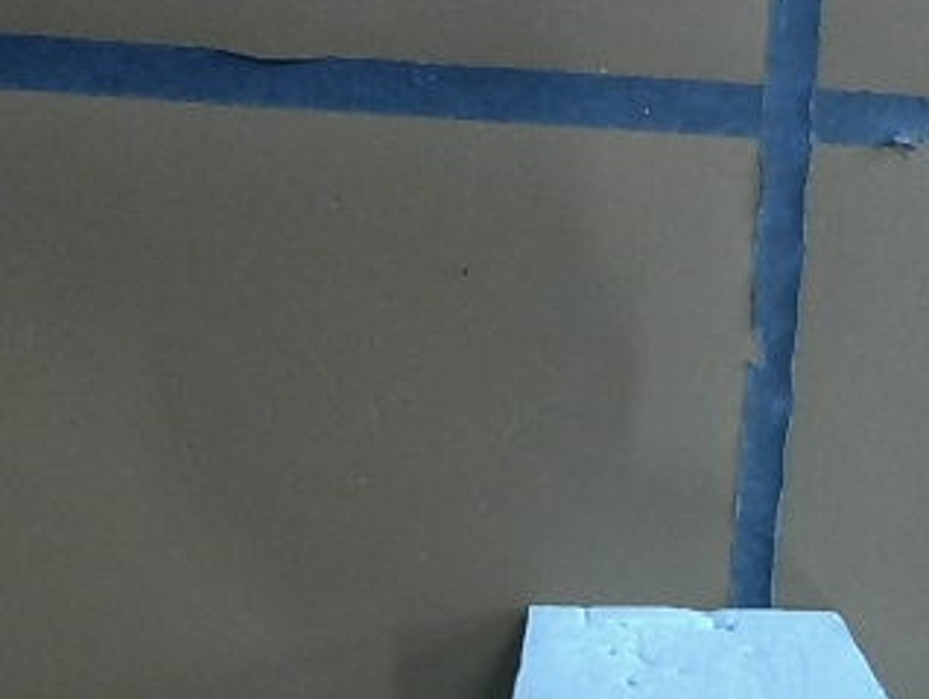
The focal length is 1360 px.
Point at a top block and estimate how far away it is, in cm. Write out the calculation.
Location: (734, 679)
Edges: (519, 678), (882, 687)
Size in pixels = √((882 - 519)² + (687 - 678)²) = 363 px
Real size ≈ 6.0 cm
Depth = focal length · real size / size in pixels = 1360 · 6.0 / 363 = 22.5 cm
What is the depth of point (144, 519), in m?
0.255
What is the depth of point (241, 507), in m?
0.256
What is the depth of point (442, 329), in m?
0.254
